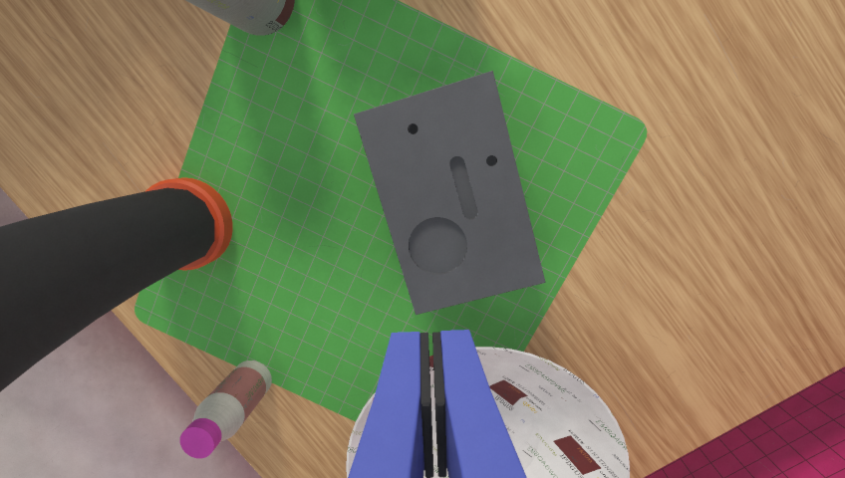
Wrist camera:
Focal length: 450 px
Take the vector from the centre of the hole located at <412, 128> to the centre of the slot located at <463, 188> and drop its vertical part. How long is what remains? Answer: 62 mm
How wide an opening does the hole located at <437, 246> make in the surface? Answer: 49 mm
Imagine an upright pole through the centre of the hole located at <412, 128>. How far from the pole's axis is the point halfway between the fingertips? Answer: 63 mm
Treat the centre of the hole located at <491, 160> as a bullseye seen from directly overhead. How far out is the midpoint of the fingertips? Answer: 45 mm
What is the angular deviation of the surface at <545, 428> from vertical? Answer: 50 degrees
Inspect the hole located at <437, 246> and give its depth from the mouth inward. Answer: 4 mm
